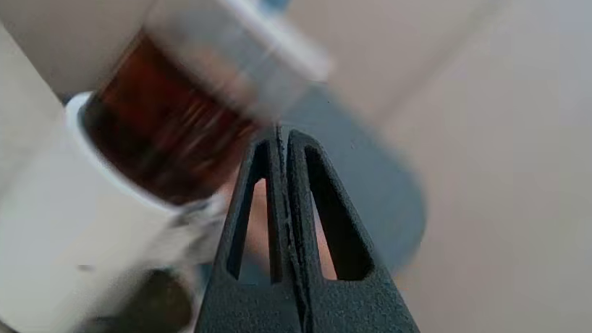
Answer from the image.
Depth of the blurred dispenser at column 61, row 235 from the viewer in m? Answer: about 0.481 m
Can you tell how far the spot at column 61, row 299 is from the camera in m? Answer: about 0.503 m
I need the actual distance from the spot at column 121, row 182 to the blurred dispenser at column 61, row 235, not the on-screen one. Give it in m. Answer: about 0.093 m
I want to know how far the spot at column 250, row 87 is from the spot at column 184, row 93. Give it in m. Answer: about 0.071 m
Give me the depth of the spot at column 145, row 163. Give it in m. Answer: about 0.477 m
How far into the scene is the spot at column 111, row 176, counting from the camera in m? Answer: about 0.466 m
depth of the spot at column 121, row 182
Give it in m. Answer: about 0.468 m
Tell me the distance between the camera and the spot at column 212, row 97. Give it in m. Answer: about 0.477 m
